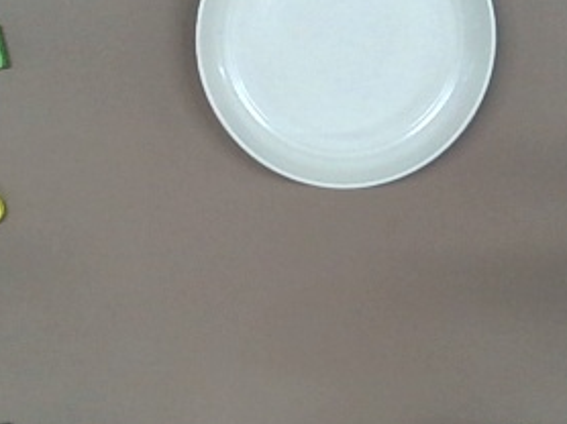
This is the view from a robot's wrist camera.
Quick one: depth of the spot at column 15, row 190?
584 mm

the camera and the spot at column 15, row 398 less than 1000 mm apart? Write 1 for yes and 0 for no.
1

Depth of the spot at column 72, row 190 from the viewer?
582 mm

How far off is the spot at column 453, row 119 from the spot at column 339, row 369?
216 mm

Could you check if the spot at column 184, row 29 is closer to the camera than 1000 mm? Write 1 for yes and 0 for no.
1

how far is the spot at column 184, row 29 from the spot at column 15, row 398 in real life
325 mm

